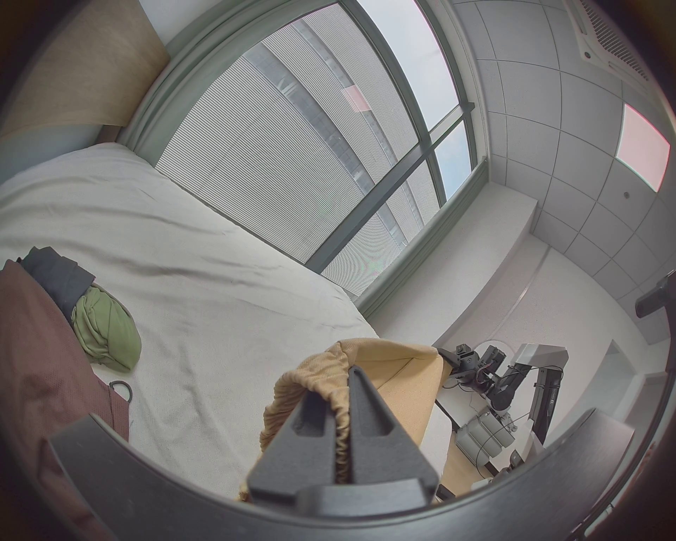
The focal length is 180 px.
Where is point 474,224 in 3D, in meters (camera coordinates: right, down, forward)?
(1.809, -0.611, 2.024)

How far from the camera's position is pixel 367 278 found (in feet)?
6.65

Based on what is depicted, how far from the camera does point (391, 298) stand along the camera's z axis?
2.26m

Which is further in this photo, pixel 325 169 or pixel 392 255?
pixel 392 255

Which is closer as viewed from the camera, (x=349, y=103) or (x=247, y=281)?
(x=247, y=281)

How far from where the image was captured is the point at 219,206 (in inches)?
39.13

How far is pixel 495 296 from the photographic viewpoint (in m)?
2.11

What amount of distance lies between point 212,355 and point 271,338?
0.630 ft

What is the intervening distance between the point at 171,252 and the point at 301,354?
0.48 meters

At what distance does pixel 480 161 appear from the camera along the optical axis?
187.9 cm

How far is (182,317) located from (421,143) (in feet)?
6.88

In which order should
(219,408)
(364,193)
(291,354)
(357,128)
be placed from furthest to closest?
(364,193)
(357,128)
(291,354)
(219,408)

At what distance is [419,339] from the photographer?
6.240 feet

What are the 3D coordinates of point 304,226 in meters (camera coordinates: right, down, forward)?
(-0.264, -0.352, 1.422)

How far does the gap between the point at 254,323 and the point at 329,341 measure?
344mm

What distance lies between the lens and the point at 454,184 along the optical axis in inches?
79.48

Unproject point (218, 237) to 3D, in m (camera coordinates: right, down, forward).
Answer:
(-0.507, -0.141, 0.688)

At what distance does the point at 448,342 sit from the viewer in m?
2.27

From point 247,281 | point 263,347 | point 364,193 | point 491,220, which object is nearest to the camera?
point 263,347

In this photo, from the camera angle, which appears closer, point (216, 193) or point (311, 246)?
point (216, 193)

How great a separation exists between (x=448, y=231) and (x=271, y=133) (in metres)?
2.26

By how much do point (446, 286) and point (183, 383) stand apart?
233.5 cm

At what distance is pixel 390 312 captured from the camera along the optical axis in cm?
222.3
